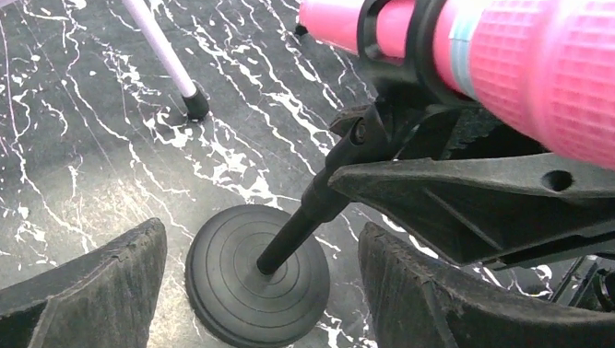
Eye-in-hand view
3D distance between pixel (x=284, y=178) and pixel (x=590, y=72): 305 millimeters
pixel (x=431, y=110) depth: 146 millimeters
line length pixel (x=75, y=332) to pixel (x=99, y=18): 398 millimeters
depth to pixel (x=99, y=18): 384 millimeters
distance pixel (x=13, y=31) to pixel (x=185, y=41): 158 millimeters
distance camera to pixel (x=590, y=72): 72 millimeters
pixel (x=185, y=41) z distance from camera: 415 millimeters
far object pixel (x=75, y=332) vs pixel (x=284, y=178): pixel (x=284, y=178)
